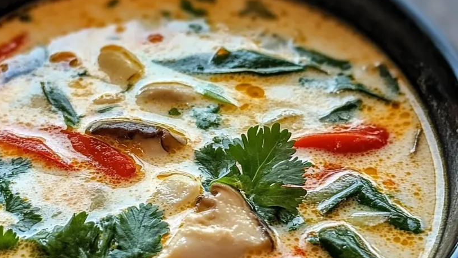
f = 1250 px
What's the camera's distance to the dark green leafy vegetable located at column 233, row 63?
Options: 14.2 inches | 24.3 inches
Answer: 14.2 inches
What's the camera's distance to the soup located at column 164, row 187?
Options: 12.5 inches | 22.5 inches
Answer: 12.5 inches
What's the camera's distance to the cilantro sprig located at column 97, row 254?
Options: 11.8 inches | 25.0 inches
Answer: 11.8 inches
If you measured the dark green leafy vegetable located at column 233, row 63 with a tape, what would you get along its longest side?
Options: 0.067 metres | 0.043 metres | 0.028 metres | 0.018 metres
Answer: 0.043 metres
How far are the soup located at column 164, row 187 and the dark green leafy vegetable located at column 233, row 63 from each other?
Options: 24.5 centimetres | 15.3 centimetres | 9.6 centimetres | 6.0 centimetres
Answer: 6.0 centimetres
